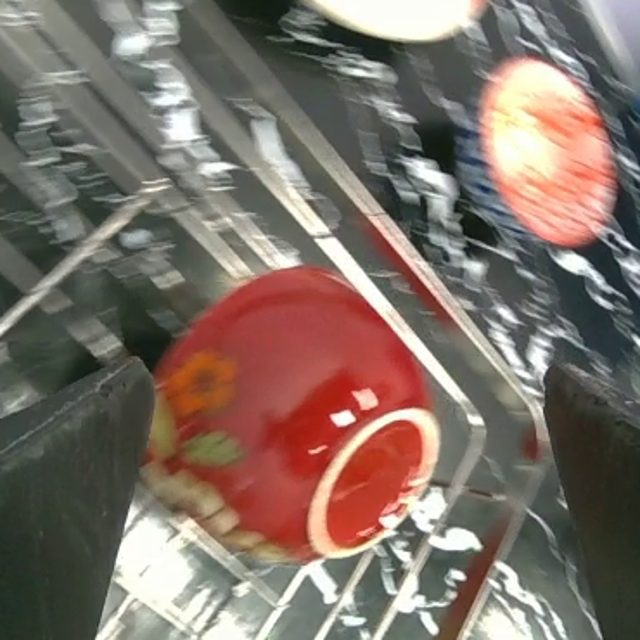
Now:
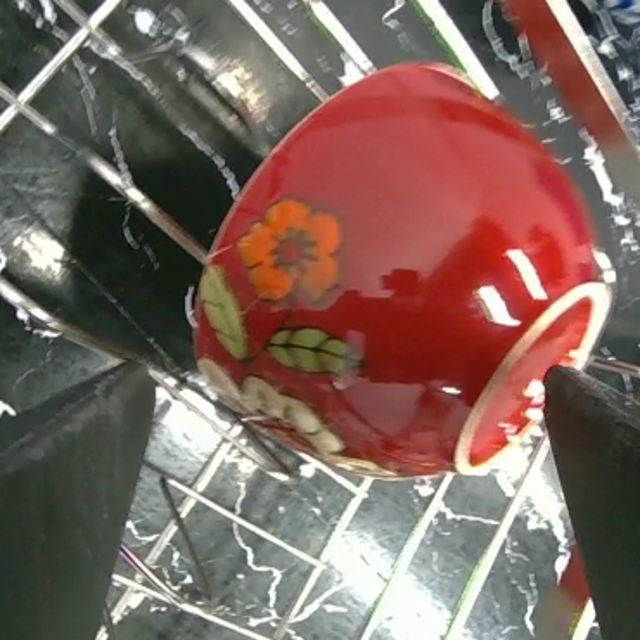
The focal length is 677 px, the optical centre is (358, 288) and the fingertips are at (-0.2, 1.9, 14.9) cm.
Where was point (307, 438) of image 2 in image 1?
[210, 517]
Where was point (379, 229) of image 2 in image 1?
[256, 367]
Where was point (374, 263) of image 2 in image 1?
[253, 389]
